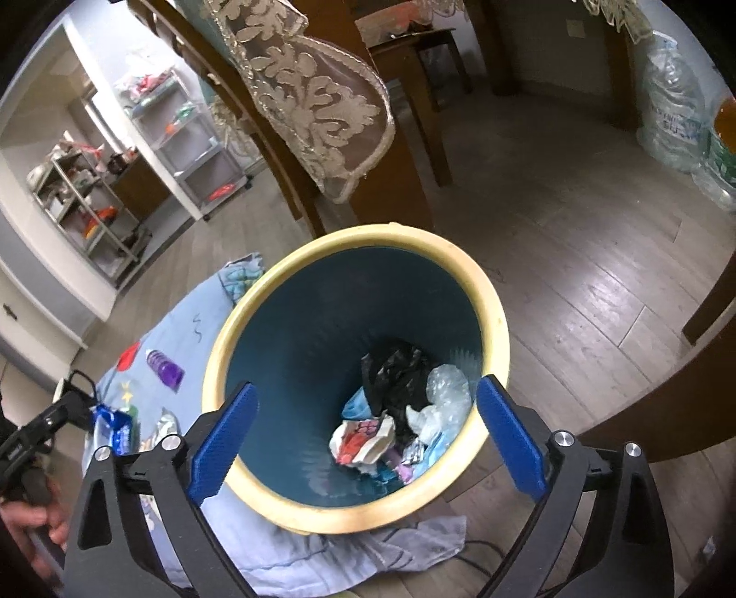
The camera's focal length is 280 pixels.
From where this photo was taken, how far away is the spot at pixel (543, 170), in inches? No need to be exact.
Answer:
24 inches.
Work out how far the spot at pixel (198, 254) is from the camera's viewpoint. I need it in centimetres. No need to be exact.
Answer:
114 centimetres.
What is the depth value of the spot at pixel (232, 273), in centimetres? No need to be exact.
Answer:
41 centimetres.
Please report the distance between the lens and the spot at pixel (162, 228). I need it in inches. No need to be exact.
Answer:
77 inches.
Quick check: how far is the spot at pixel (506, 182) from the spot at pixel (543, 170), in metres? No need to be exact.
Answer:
0.14 metres.
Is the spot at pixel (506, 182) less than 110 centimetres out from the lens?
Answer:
Yes.
